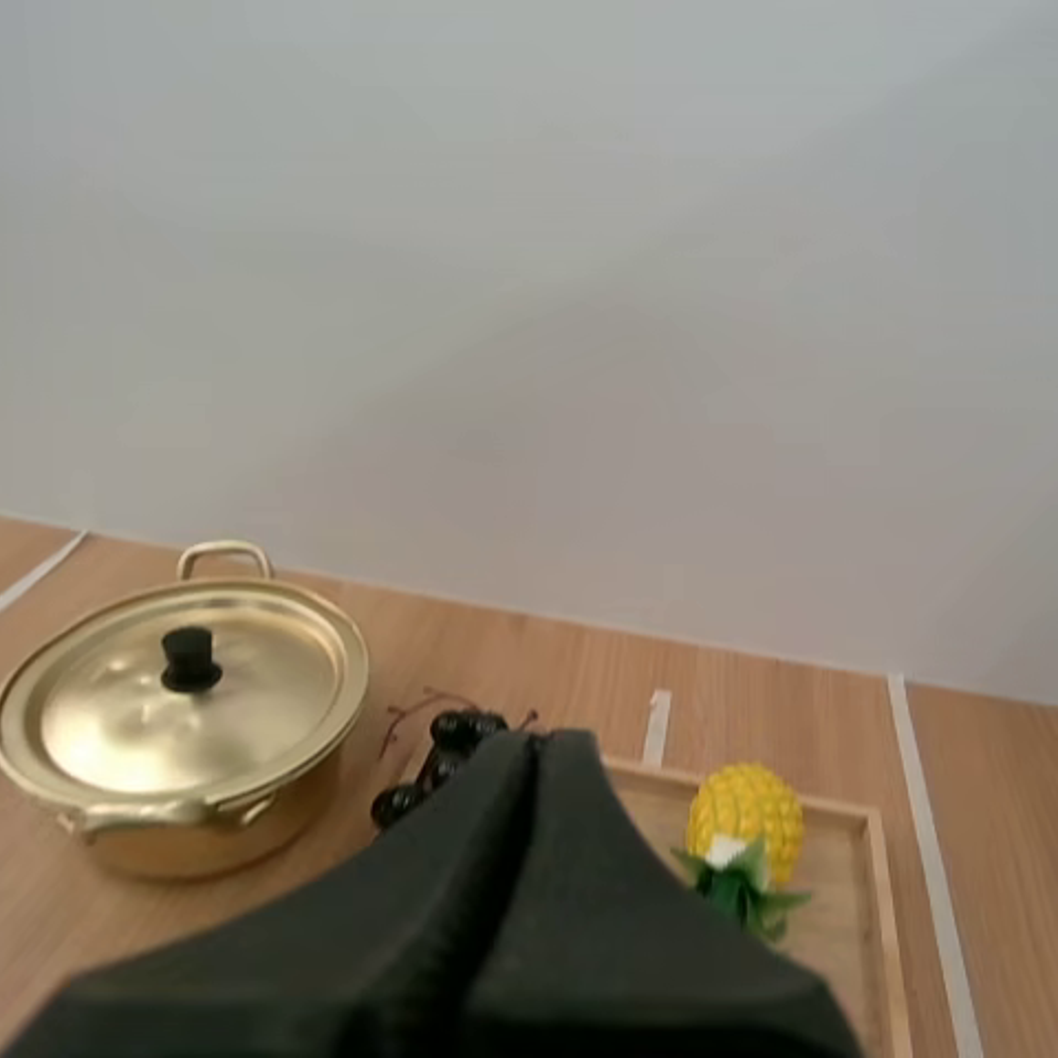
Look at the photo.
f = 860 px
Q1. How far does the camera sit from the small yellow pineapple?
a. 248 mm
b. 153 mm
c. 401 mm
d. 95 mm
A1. c. 401 mm

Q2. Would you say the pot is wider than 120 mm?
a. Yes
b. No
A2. a. Yes

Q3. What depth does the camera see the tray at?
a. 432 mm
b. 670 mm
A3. a. 432 mm

